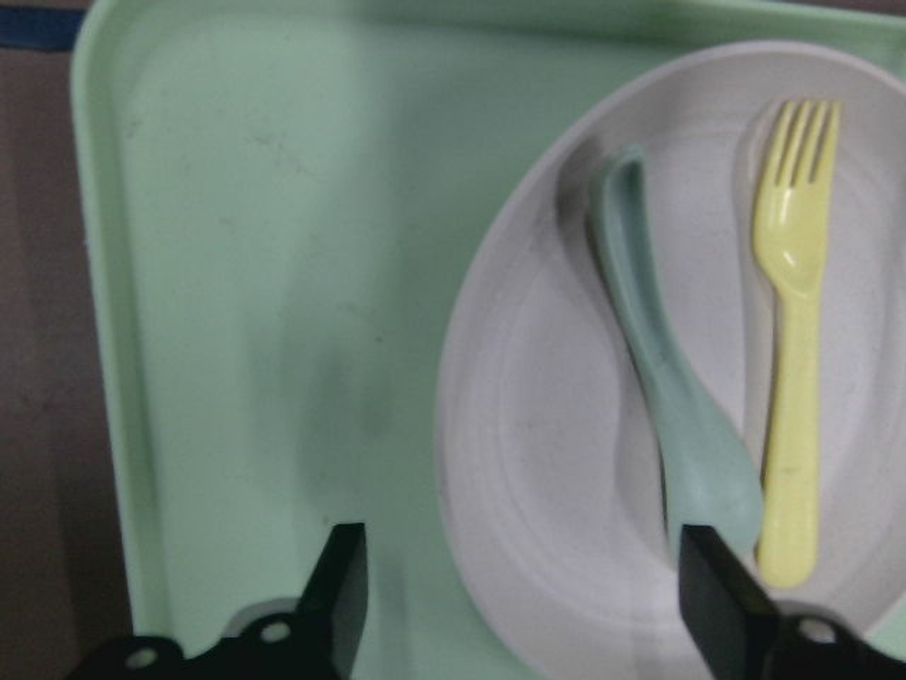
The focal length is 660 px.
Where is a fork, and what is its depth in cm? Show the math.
Position in the image: (797, 173)
Edges: (775, 585), (800, 101)
Size in pixels = sqrt((800 - 775)**2 + (585 - 101)**2) = 485 px
Physical size ~ 16.5 cm
Depth = focal length * physical size / size in pixels = 660 * 16.5 / 485 = 22.5 cm
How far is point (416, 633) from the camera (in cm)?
21.4
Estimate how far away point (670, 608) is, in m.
0.24
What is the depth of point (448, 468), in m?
0.19
